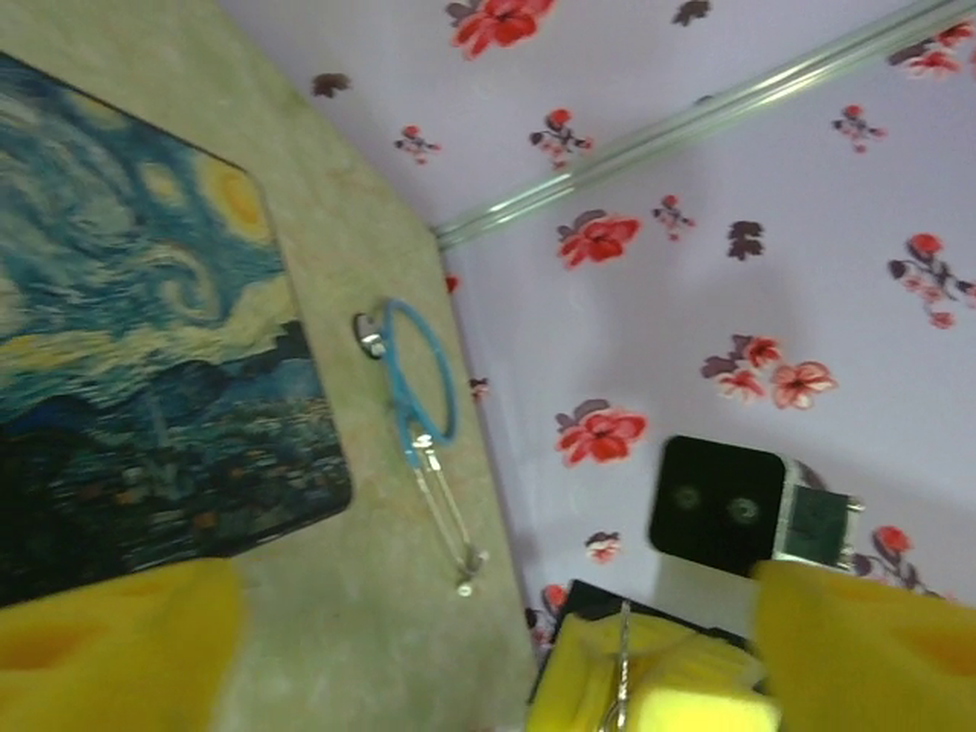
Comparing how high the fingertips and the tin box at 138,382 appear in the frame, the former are lower.
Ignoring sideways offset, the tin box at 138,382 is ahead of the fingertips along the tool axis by 9.6 centimeters.
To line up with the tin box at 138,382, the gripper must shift left.
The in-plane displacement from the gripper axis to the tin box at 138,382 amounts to 11.7 centimeters left and 2.7 centimeters down.
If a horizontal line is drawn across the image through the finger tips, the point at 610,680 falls below it.
